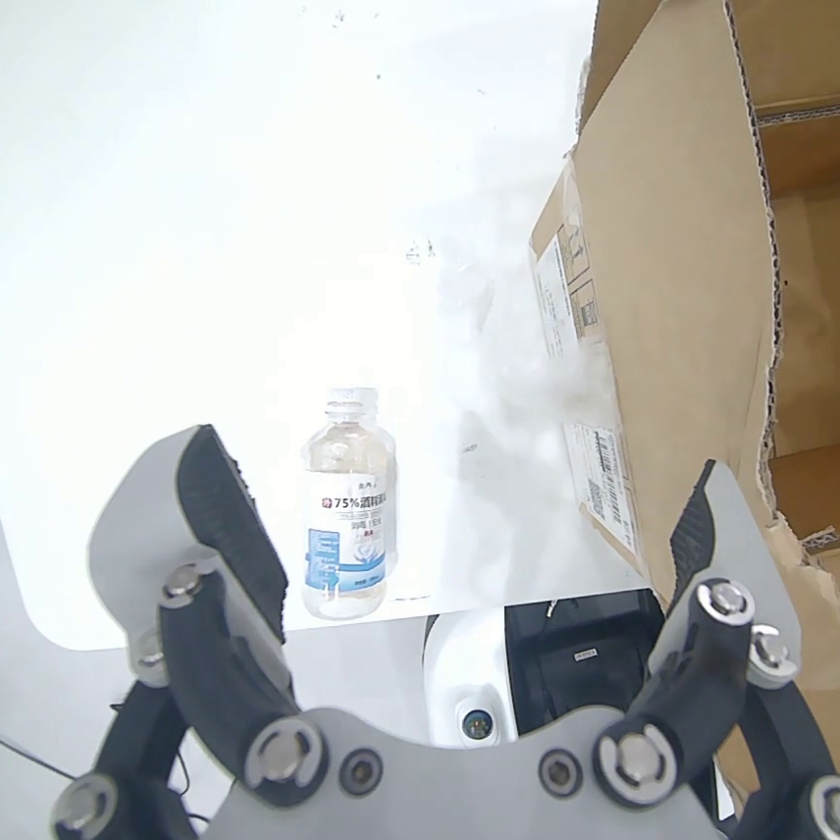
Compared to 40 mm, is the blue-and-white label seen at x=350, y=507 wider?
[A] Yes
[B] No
[A]
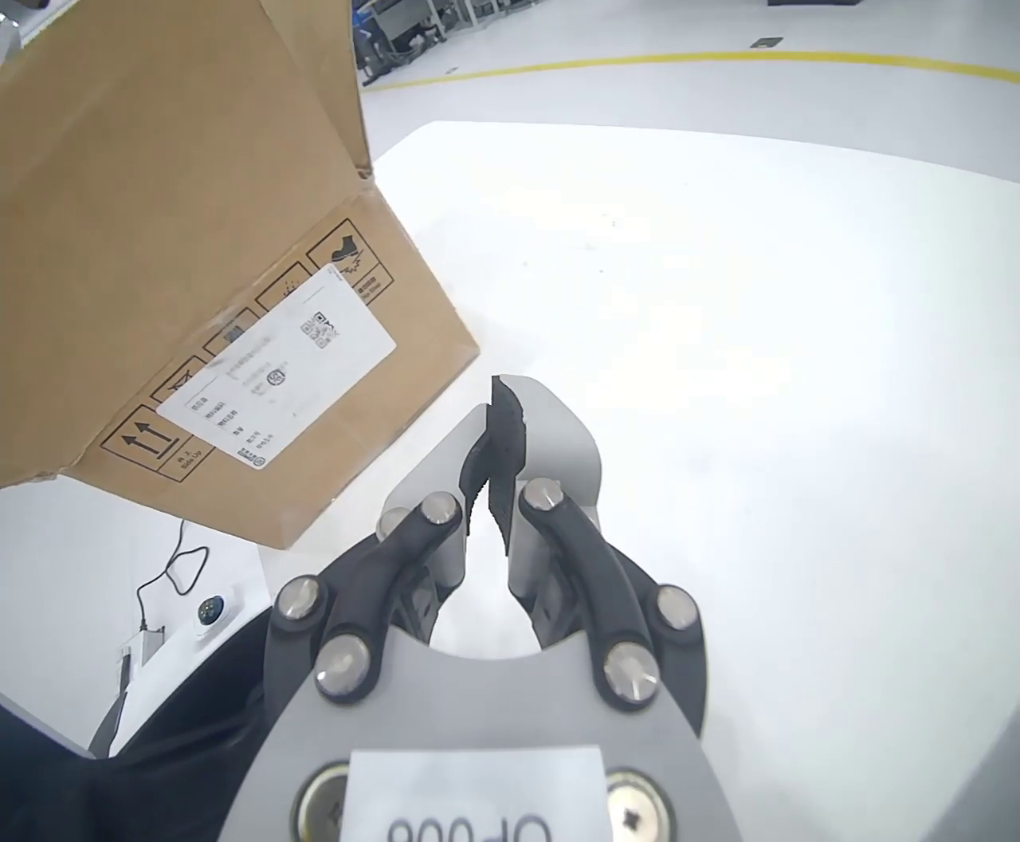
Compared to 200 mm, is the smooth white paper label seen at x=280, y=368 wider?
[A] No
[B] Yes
[A]
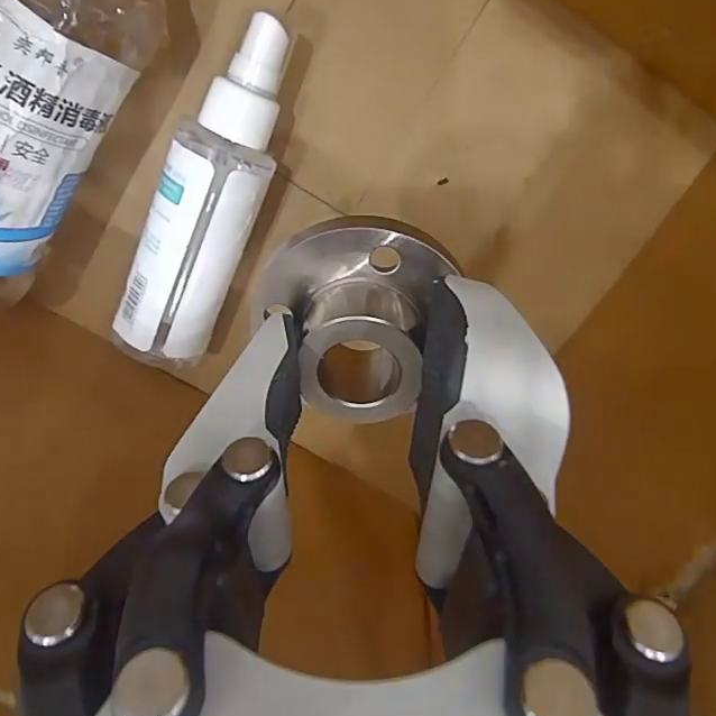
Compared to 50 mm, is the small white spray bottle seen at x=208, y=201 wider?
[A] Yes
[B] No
[B]
